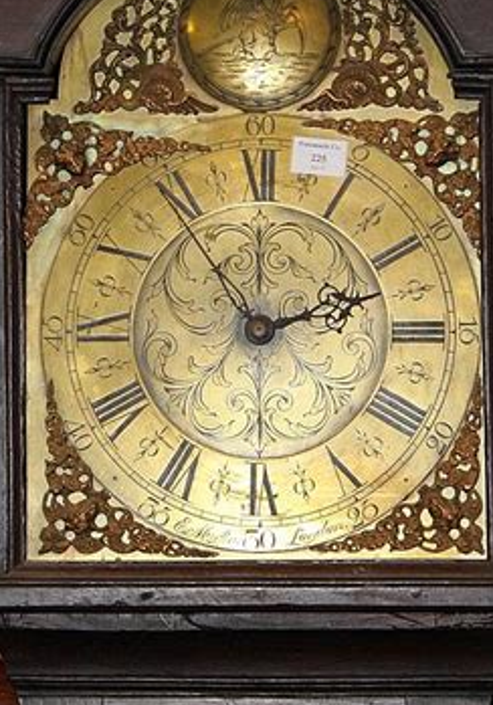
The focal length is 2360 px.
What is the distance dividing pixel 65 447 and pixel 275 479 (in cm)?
26

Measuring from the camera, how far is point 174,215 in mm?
2881

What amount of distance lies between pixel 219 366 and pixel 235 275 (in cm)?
11

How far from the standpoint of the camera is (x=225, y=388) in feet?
9.36

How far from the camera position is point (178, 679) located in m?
2.84

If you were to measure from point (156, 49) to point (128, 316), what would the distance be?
0.33 metres

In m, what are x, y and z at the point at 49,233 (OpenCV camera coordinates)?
(-0.24, -0.15, 2.87)

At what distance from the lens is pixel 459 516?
9.19ft

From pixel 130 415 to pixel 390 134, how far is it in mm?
467

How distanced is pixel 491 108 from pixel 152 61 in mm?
420

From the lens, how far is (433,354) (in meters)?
2.84

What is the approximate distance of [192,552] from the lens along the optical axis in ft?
9.18

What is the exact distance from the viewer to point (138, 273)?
9.42 feet

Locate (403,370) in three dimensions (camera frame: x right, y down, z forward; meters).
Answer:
(0.19, 0.02, 2.84)

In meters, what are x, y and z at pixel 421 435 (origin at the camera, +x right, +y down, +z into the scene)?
(0.21, 0.10, 2.82)

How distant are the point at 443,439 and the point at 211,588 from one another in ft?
1.11

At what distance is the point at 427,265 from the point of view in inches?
113

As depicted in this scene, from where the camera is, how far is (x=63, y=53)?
9.49ft
